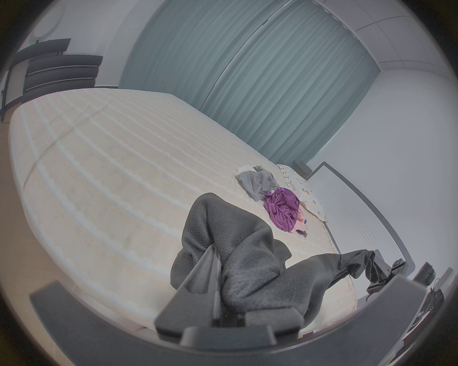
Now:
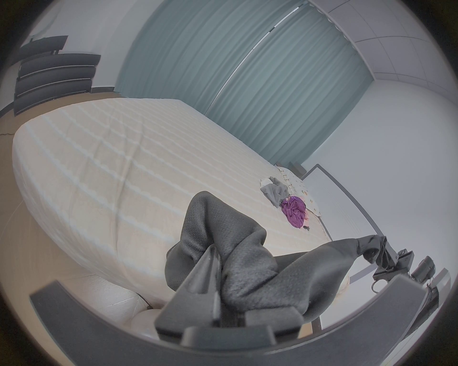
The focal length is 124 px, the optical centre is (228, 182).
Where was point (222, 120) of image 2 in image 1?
[218, 116]
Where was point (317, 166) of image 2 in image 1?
[323, 164]
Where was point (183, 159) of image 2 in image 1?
[130, 131]
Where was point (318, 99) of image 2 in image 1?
[322, 91]
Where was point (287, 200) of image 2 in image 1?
[272, 192]
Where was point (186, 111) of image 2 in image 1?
[173, 102]
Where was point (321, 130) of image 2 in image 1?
[327, 126]
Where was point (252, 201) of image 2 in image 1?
[209, 184]
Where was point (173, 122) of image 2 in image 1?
[146, 106]
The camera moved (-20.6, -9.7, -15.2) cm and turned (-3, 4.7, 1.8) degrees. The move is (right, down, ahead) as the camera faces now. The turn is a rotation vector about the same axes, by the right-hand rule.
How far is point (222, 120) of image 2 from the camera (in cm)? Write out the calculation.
Same point in image 1: (218, 116)
Lens distortion: too large to triangulate
Depth ≈ 160.2 cm
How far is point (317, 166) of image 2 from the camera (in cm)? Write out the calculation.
Same point in image 1: (323, 164)
Lens distortion: too large to triangulate
Depth ≈ 154.2 cm
